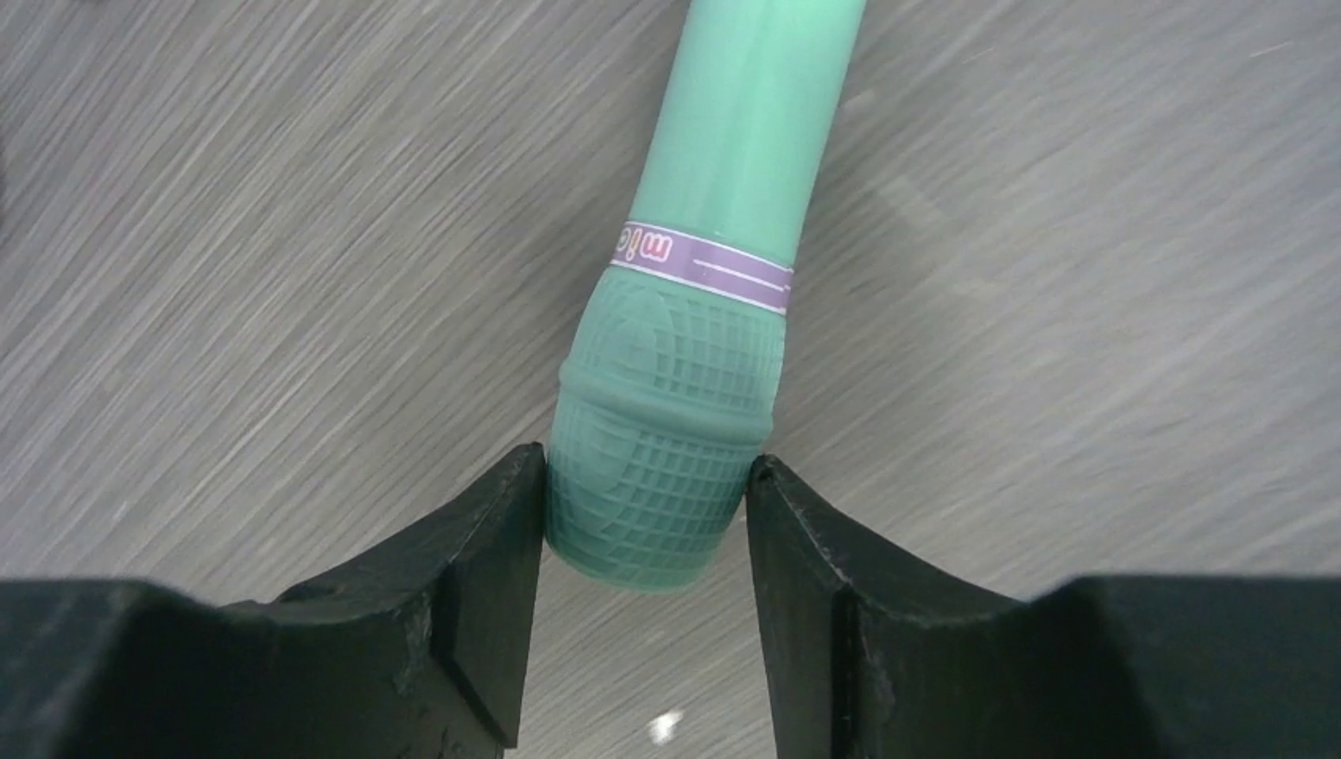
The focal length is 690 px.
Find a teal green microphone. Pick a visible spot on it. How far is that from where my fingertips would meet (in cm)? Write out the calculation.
Where the fingertips would meet: at (648, 471), depth ≈ 14.9 cm
Teal green microphone: at (672, 367), depth ≈ 12.6 cm
Ahead = object depth - fingertip depth = 12.6 - 14.9 = -2.3 cm
Right of the fingertips ≈ 0.5 cm
Down from the fingertips ≈ -2.2 cm
Total distance = sqrt(ahead^2 + right^2 + down^2) = sqrt((-2.3)^2 + 0.5^2 + (-2.2)^2) = 3.2 cm
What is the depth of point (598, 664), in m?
0.192
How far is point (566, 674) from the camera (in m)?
0.194
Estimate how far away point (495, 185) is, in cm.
17.5
